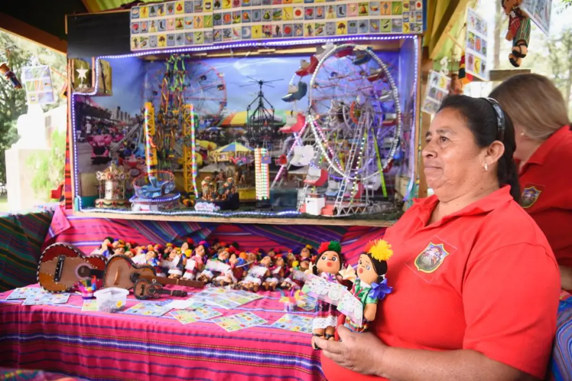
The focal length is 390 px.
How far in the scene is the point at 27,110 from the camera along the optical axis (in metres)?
4.43

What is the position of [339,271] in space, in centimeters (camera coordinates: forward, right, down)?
(173, 24, 36)

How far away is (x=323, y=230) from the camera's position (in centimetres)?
314

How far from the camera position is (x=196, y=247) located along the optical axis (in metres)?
3.31

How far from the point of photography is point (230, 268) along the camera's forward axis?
9.96 ft

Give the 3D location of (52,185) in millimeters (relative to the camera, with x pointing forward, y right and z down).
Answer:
(4559, -2736, -53)

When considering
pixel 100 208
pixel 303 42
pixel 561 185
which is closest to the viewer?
pixel 561 185

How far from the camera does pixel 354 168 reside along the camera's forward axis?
10.5 feet

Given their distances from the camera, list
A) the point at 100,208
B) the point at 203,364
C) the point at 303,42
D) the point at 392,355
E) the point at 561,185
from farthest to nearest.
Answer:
the point at 100,208
the point at 303,42
the point at 203,364
the point at 561,185
the point at 392,355

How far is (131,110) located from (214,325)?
267 cm

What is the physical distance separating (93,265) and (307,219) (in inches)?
68.3

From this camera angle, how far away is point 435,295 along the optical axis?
1.15 m

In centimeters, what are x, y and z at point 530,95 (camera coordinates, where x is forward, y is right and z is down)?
(172, 108, -42)

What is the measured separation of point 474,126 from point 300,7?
1995 mm

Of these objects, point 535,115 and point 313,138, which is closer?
point 535,115

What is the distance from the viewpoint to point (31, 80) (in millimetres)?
3373

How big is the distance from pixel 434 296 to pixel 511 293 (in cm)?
23

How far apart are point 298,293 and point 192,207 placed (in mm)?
1420

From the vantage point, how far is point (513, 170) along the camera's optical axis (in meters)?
1.33

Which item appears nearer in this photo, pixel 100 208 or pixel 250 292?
pixel 250 292

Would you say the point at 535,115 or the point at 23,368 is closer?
the point at 535,115

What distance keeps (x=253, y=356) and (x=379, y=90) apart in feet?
8.06

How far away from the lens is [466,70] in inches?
93.1
